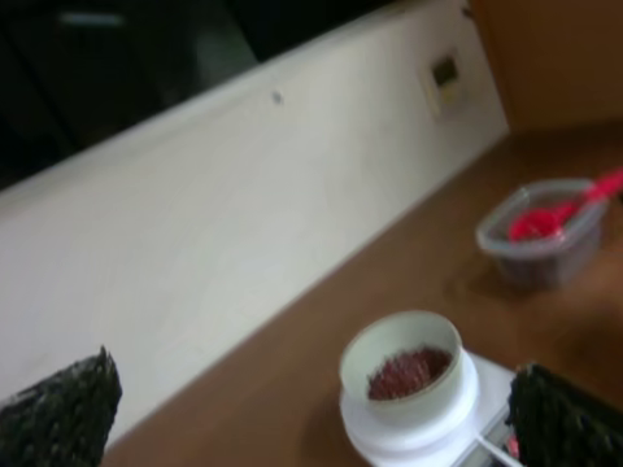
[request] Please determine whether pixel (191, 396) is closer to the camera than pixel (461, 430).
a) Yes b) No
[reply] b) No
[request] Compute the norm of the vector from pixel (425, 409) to pixel (191, 396).
a) 42.1cm b) 68.0cm
[reply] a) 42.1cm
[request] So how far away from us is pixel (125, 190) in this picture?
a) 62.8cm b) 41.8cm c) 27.8cm d) 94.2cm
[reply] a) 62.8cm
[request] Which is nearer to the camera, would you say: pixel (373, 160) or pixel (156, 370)?
a) pixel (373, 160) b) pixel (156, 370)
[reply] b) pixel (156, 370)
[request] Tell me the distance from the viewpoint to pixel (425, 409).
a) 74.3cm b) 36.0cm
[reply] b) 36.0cm
[request] How far away from the viewer does pixel (469, 428) sit?
a) 36.9cm b) 6.9cm c) 12.1cm d) 21.1cm
[reply] a) 36.9cm
